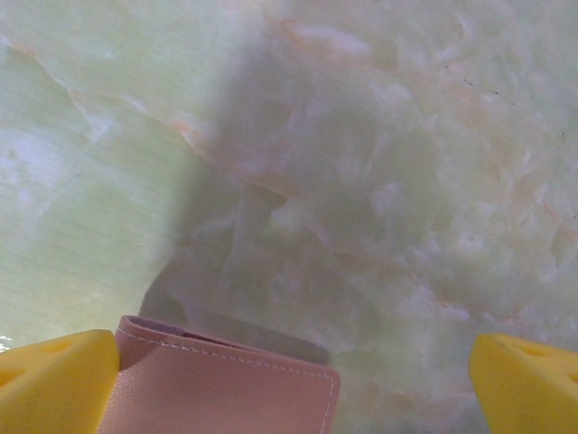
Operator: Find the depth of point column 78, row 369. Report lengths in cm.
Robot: It's 7.8 centimetres away.
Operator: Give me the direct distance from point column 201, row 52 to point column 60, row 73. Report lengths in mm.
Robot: Close to 41 millimetres.
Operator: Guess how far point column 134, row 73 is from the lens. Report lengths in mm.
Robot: The depth is 106 millimetres.
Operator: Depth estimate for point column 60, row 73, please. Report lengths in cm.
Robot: It's 9.9 centimetres away.
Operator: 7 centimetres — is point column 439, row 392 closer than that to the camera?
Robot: no
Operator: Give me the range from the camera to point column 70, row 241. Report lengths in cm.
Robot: Approximately 10.2 centimetres.
